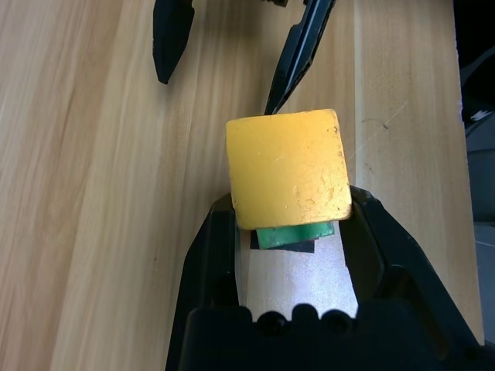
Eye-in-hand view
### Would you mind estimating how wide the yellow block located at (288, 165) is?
4.3 cm

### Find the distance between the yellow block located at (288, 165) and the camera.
11.2 cm

